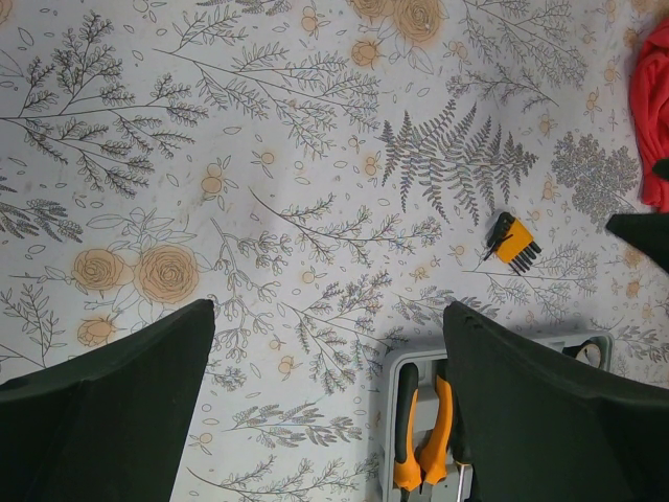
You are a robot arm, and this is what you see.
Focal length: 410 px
> Which is farther out, pixel (50, 414) or pixel (109, 149)?
pixel (109, 149)
> Report the depth value at pixel (84, 86). Answer in millimetres. A rough figure will do. Number only.
237
> Camera-to-pixel (61, 56) range, in millimetres? A rough figure will do. Number only.
232
> In the actual world, pixel (109, 149) is how far from pixel (84, 86), in millimetres? A rough figure will do. Number only.
37
> Would you say pixel (135, 300) is behind pixel (484, 144), depth-wise, from the camera's view? (Y/N)
N.
> please estimate depth for pixel (446, 341)
Answer in millimetres. A rough figure will do. Number only.
145
> Checking: how far is pixel (50, 414) from pixel (61, 56), in millimetres? A rough figure will do. Number only.
247
> What distance separates pixel (446, 341) from pixel (484, 144), in millimetres? A rough figure will do. Number only.
249
